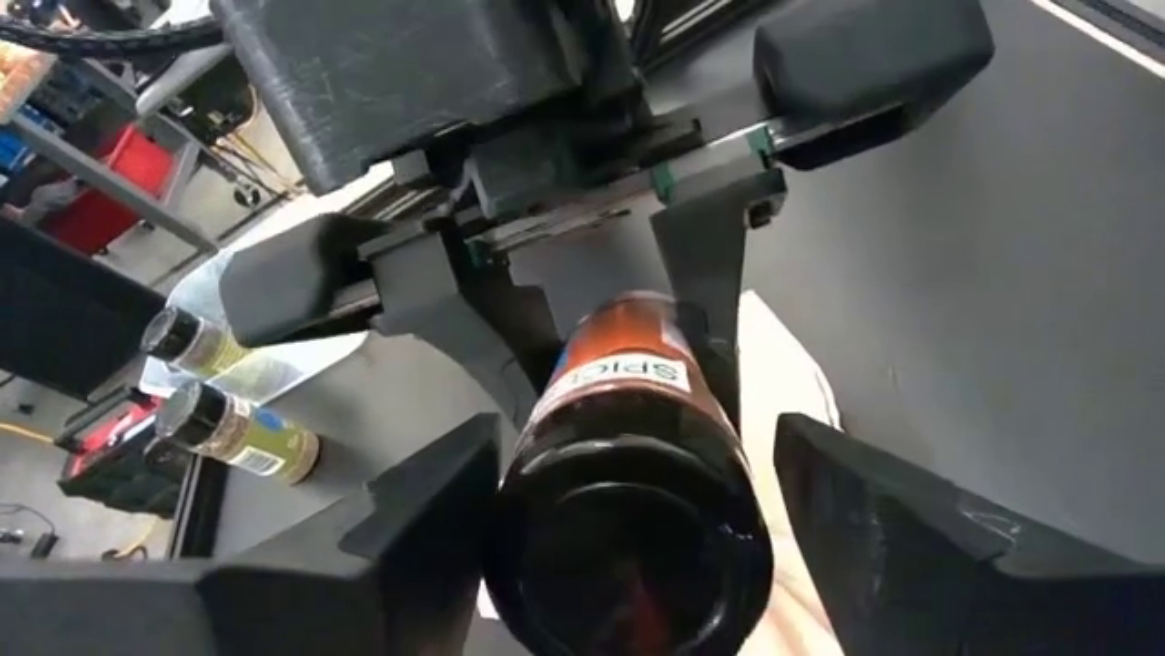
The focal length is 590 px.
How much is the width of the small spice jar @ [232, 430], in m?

0.045

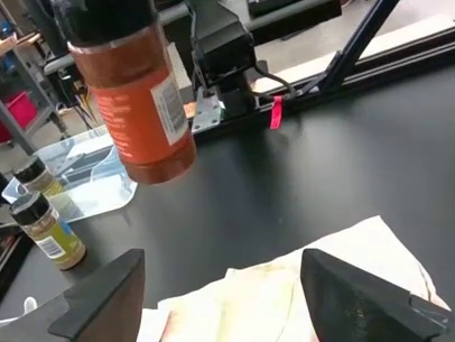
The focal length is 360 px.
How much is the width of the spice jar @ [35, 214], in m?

0.040

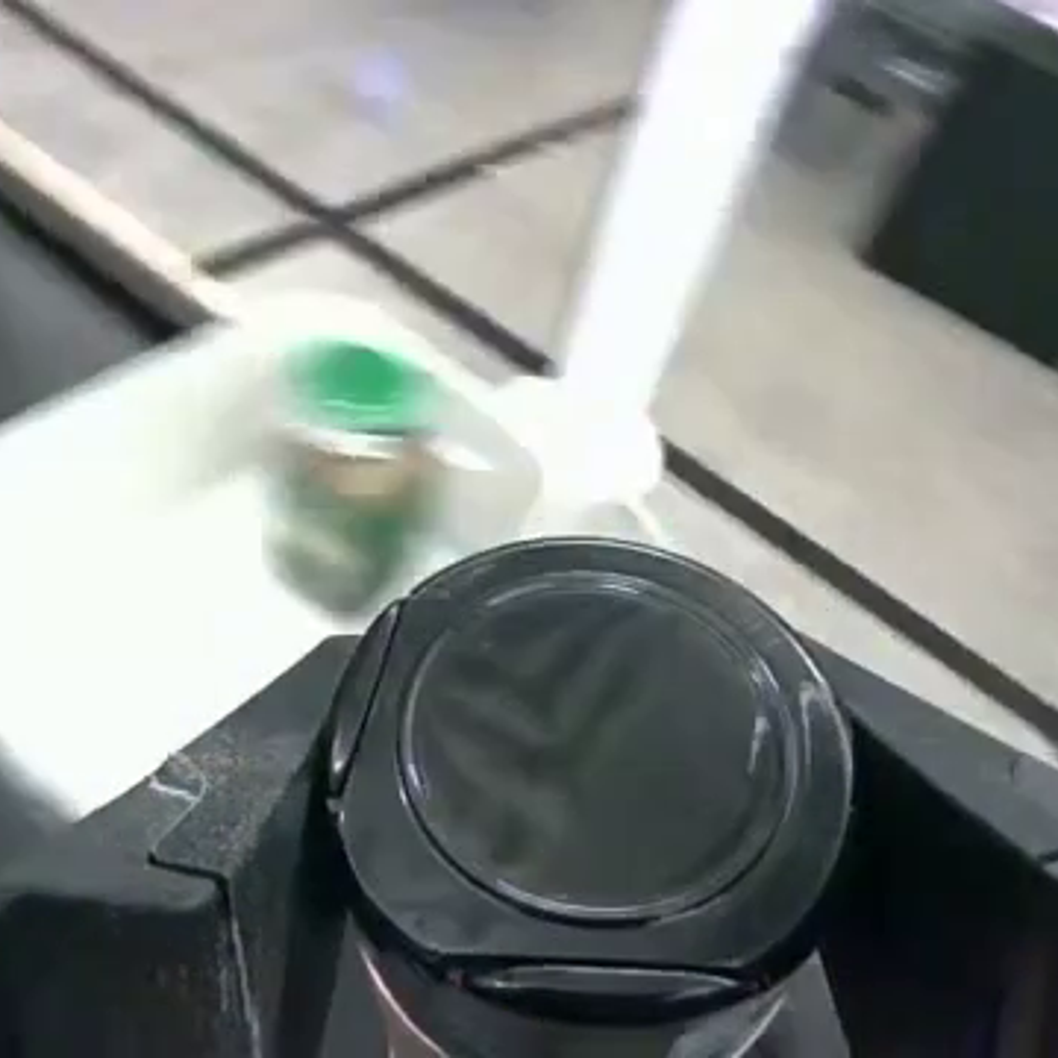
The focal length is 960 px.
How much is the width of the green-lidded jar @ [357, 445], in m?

0.052

